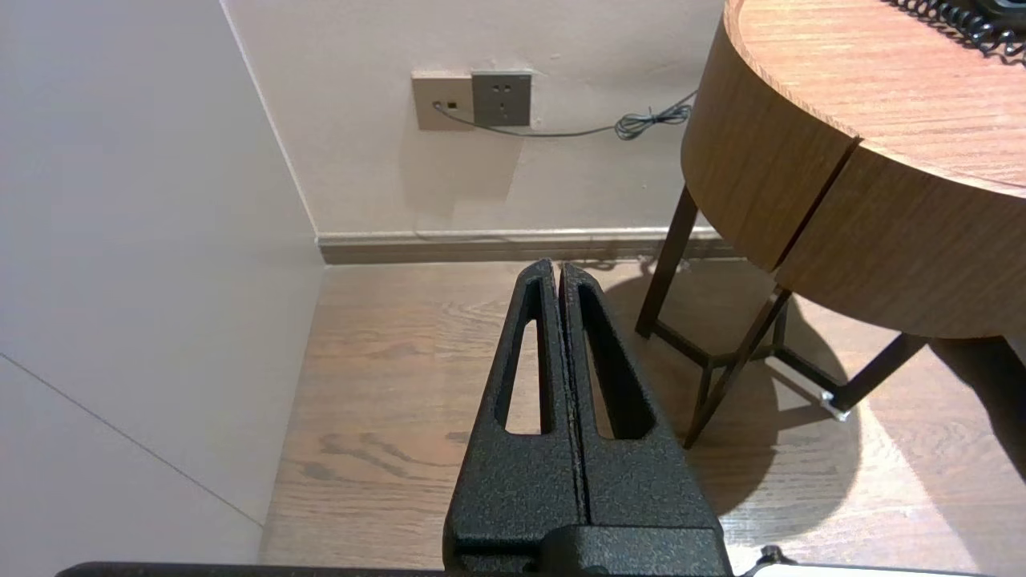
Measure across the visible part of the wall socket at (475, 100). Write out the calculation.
Physical size ≈ 17.1 cm
Edge pixels: (414, 100), (530, 100)
Apparent size = 530 − 414 = 116 px
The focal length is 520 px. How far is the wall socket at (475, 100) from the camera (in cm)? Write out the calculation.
Distance from the camera = focal length × physical size ÷ apparent size = 520 × 17.1 ÷ 116 = 76.7 cm
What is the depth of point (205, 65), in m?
0.614
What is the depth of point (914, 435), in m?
0.838
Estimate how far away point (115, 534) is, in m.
0.468
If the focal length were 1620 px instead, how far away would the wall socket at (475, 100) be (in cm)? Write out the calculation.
Distance from the camera = focal length × physical size ÷ apparent size = 1620 × 17.1 ÷ 116 = 238.8 cm
